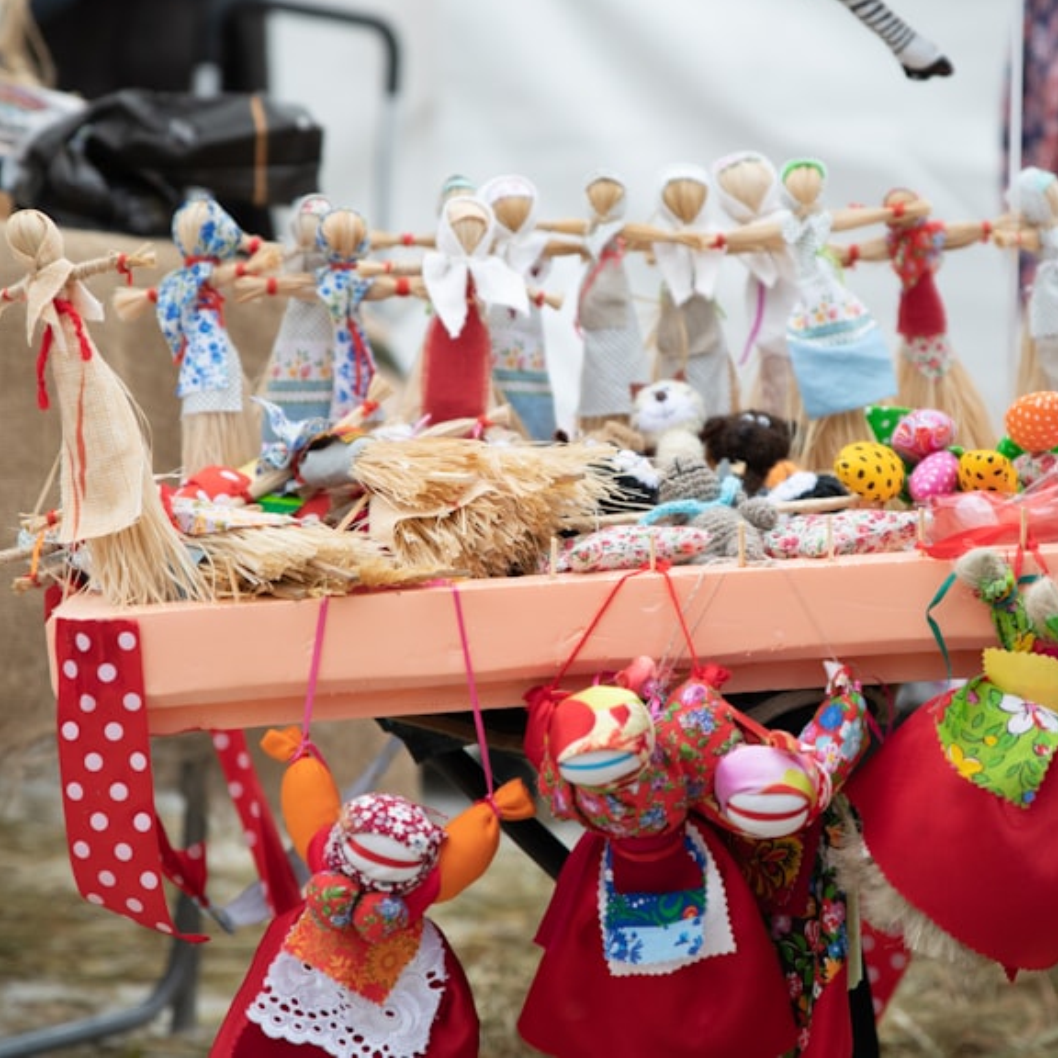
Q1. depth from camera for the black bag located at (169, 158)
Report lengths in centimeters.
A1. Roughly 211.8 cm.

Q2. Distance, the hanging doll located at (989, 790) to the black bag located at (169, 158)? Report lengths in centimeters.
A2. 100.4 cm or so.

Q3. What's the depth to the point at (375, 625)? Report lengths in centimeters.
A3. Around 137.7 cm.

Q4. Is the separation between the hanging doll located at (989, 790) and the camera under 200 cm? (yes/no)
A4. yes

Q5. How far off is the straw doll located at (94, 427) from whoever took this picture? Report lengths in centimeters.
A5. It's about 139.8 cm away.

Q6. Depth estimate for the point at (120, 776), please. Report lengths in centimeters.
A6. 137.6 cm or so.

